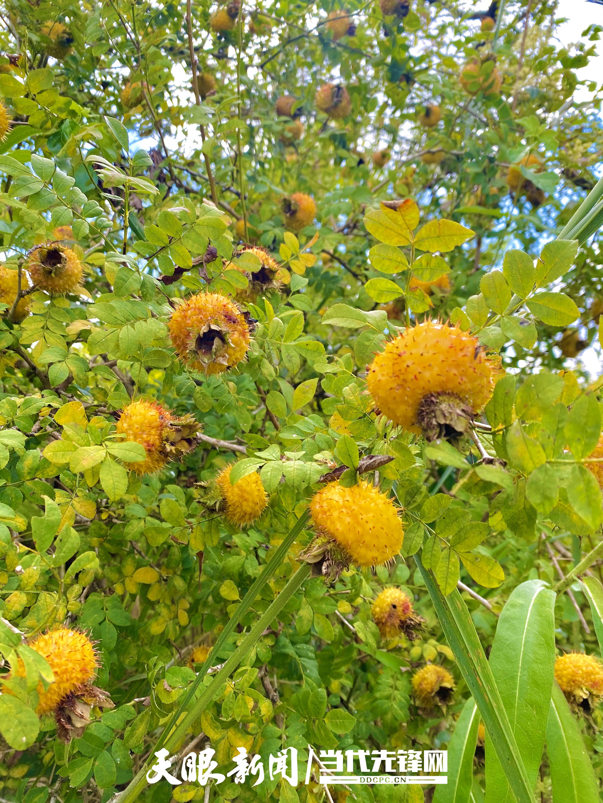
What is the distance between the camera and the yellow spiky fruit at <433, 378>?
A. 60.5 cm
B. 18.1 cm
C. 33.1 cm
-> B
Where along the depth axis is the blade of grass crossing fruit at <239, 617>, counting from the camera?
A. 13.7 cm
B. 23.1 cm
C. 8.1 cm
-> B
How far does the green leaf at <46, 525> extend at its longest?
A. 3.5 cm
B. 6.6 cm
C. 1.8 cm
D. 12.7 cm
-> C
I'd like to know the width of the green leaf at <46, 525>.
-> 0.9 cm
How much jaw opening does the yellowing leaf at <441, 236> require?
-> 1.0 cm
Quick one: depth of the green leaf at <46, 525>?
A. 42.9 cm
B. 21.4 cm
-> B
